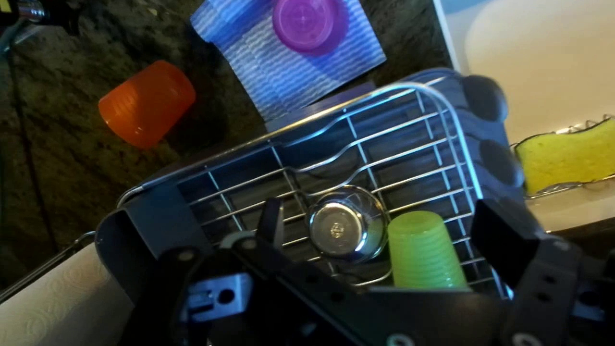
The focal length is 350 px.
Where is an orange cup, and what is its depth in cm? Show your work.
Location: (149, 103)
Opposite edges: (114, 132), (187, 77)
Size in the image = sqrt((187 - 114)^2 + (132 - 77)^2) = 91 px
Physical size ≈ 10.1 cm
Distance = focal length * physical size / size in the image = 350 * 10.1 / 91 = 38.8 cm
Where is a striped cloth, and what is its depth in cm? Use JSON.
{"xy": [288, 72], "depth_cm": 40.3}
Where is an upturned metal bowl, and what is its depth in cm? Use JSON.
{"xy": [338, 228], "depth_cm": 34.3}
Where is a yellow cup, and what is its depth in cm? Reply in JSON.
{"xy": [425, 252], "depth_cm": 34.3}
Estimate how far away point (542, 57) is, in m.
0.56
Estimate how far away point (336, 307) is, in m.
0.08
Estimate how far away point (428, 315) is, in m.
0.09
